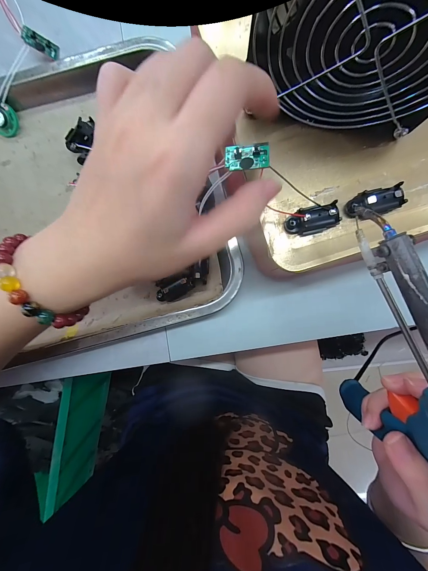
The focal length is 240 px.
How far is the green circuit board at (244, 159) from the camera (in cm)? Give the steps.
Endpoints: (224, 159), (269, 155)
Actual size ≈ 3.0 cm
Size in pixels = sqrt((269 - 224)^2 + (159 - 155)^2) = 45 px
Distance from the camera = focal length * actual size / size in pixels = 240 * 3.0 / 45 = 16.0 cm
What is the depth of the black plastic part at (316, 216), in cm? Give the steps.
Endpoints: (283, 227), (339, 213)
Actual size ≈ 4.0 cm
Size in pixels = sqrt((339 - 283)^2 + (227 - 213)^2) = 58 px
Distance from the camera = focal length * actual size / size in pixels = 240 * 4.0 / 58 = 16.6 cm
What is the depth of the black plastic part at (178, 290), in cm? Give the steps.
Endpoints: (156, 299), (194, 282)
Actual size ≈ 3.9 cm
Size in pixels = sqrt((194 - 156)^2 + (299 - 282)^2) = 42 px
Distance from the camera = focal length * actual size / size in pixels = 240 * 3.9 / 42 = 22.3 cm
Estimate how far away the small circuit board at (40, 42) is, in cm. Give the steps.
Endpoints: (21, 31), (59, 56)
Actual size ≈ 4.4 cm
Size in pixels = sqrt((59 - 21)^2 + (56 - 31)^2) = 45 px
Distance from the camera = focal length * actual size / size in pixels = 240 * 4.4 / 45 = 23.5 cm
